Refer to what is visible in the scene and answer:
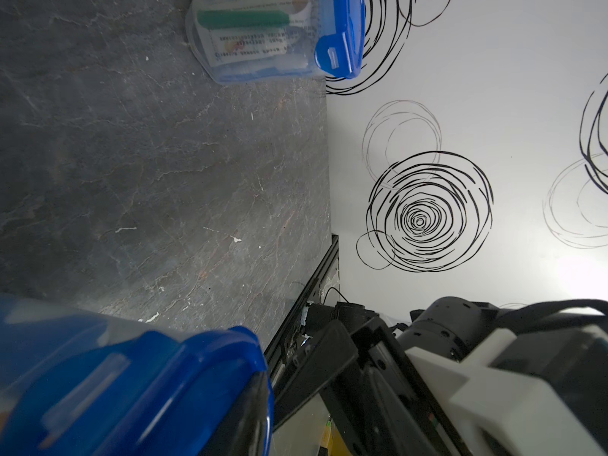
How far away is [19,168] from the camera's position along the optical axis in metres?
0.141

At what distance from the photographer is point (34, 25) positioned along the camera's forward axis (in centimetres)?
14.4

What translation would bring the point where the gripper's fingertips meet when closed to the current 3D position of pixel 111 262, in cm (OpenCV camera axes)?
(-14.0, -2.8, 9.1)

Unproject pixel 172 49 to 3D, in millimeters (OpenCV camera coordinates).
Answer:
(-111, -141, 221)

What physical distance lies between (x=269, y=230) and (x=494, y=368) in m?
0.331

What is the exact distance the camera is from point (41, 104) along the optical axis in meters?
0.148

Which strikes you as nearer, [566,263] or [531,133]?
[531,133]

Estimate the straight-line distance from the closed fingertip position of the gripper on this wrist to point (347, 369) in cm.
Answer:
8.4

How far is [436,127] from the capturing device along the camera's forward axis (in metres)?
0.597

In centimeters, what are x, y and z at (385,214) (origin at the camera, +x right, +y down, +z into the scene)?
(23.1, -3.5, 70.7)

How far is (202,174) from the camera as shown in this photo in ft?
0.855

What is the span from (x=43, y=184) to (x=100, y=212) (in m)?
0.032

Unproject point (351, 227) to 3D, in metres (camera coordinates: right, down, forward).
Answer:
(0.143, -0.001, 0.755)

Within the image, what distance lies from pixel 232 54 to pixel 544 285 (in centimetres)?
83.7

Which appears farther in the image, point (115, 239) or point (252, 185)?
point (252, 185)

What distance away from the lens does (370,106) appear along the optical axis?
63.2cm

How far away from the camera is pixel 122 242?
192 millimetres

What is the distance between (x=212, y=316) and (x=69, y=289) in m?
0.141

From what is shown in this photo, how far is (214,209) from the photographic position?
0.279 m

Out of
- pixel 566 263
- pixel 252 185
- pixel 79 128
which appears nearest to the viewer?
pixel 79 128

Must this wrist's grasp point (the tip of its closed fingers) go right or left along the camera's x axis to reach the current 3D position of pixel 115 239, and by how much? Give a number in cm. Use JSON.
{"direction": "left", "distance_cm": 13.8}

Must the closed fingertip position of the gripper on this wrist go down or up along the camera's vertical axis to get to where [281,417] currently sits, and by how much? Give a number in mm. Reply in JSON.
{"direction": "down", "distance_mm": 31}

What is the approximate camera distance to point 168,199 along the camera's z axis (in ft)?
0.742

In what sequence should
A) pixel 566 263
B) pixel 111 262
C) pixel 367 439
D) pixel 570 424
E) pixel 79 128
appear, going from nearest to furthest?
pixel 570 424, pixel 367 439, pixel 79 128, pixel 111 262, pixel 566 263

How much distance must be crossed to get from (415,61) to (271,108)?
15.90 inches

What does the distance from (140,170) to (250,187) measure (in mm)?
151
